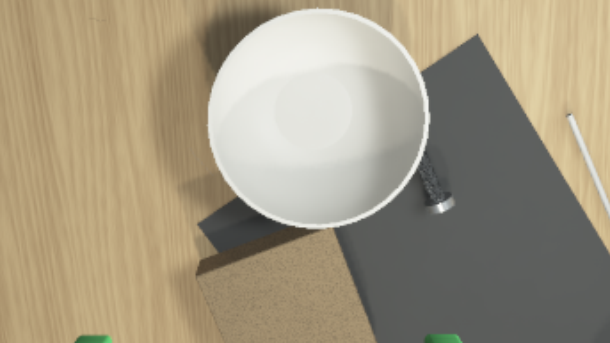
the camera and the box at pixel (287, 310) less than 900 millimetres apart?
Yep
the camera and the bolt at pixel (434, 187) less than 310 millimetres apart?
Nope
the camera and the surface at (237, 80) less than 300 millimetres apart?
Nope
